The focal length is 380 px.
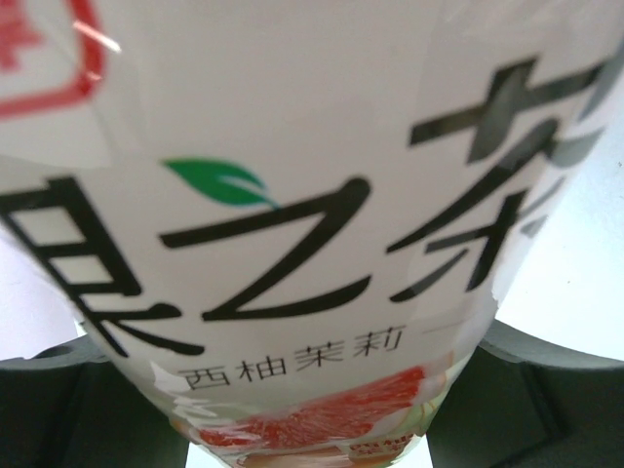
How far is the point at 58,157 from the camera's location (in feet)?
0.149

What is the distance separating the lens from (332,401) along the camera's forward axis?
78 mm

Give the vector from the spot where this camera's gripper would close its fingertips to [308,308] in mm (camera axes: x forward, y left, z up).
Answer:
(-89, -1, 6)

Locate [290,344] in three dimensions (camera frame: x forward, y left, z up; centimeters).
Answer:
(6.6, 0.4, -1.8)

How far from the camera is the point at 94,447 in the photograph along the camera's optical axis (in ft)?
0.230

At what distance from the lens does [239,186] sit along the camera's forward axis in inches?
1.90

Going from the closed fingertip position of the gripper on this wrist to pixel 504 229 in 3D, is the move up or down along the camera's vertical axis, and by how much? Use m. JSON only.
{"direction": "up", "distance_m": 0.019}

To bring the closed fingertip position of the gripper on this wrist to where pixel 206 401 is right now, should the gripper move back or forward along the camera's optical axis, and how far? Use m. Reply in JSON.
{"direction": "back", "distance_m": 0.074}

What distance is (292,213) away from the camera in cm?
5.1

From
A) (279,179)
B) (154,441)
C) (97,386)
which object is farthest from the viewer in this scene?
(154,441)

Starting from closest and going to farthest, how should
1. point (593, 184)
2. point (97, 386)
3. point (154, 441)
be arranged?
point (97, 386)
point (154, 441)
point (593, 184)

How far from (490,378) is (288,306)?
46mm

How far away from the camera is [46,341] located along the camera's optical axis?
54.1 centimetres

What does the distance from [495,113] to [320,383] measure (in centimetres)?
5.5

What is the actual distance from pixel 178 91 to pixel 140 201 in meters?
0.015

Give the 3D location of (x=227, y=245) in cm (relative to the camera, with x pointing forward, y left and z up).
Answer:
(5.3, 1.2, -0.1)

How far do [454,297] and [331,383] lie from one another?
0.094ft

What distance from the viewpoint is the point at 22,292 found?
0.551 metres

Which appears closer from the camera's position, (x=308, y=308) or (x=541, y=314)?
(x=308, y=308)

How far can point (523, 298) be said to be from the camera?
0.238 metres

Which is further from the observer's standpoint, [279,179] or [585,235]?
[585,235]

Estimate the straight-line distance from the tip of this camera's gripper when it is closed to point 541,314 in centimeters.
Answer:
16.7

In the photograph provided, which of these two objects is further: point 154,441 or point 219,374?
point 154,441

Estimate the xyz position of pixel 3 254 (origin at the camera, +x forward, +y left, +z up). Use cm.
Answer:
(55.5, 45.9, -2.6)

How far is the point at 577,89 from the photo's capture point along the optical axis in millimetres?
48
